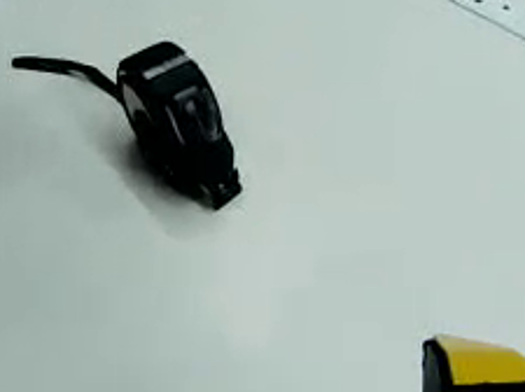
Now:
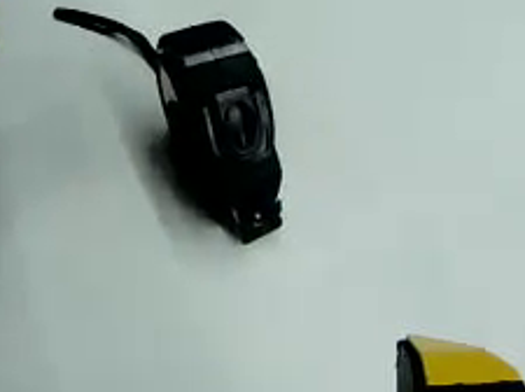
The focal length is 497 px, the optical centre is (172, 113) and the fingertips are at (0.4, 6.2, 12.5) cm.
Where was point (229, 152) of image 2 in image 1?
[192, 138]
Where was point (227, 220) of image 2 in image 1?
[198, 194]
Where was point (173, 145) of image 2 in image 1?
[143, 147]
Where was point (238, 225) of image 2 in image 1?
[208, 196]
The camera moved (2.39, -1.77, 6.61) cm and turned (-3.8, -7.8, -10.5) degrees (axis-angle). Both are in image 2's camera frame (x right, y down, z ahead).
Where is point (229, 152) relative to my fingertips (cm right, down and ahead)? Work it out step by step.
In image 1: (192, 138)
Lens distortion: small
Corrected for the turn = (192, 138) rotated by (3.8, 7.8, 10.5) degrees = (258, 115)
Disparity in y = 115 − 152 = -37 px
Pixels from centre = 115 − 113 = 2 px
Depth = (focal length × move down − pixels from centre × move ahead) / disparity = (497 × (-1.77) − 2 × 6.61) / (-37) = (-879.69 − 13.22) / (-37) = -892.91 / (-37) = 24.1 cm
Right of the camera = (x − centre x) × depth / focal length = (229 − 172) × 24.1 / 497 = 2.8 cm
Down from the camera = (y − centre y) × depth / focal length = (152 − 113) × 24.1 / 497 = 1.9 cm
Offset = (right, down, depth) − fingertips = (2.8, 1.9, 24.1) − (0.4, 6.2, 12.5) = (2.4, -4.3, 11.6) cm
Between the fingers? no
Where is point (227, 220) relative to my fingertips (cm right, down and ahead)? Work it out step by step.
In image 1: (198, 194)
Lens distortion: small
Corrected for the turn = (198, 194) rotated by (3.8, 7.8, 10.5) degrees = (253, 171)
Disparity in y = 171 − 220 = -49 px
Pixels from centre = 171 − 113 = 58 px
Depth = (focal length × move down − pixels from centre × move ahead) / disparity = (497 × (-1.77) − 58 × 6.61) / (-49) = (-879.69 − 383.38) / (-49) = -1263.07 / (-49) = 25.8 cm
Right of the camera = (x − centre x) × depth / focal length = (227 − 172) × 25.8 / 497 = 2.9 cm
Down from the camera = (y − centre y) × depth / focal length = (220 − 113) × 25.8 / 497 = 5.6 cm
Offset = (right, down, depth) − fingertips = (2.9, 5.6, 25.8) − (0.4, 6.2, 12.5) = (2.5, -0.6, 13.3) cm
Between the fingers? no
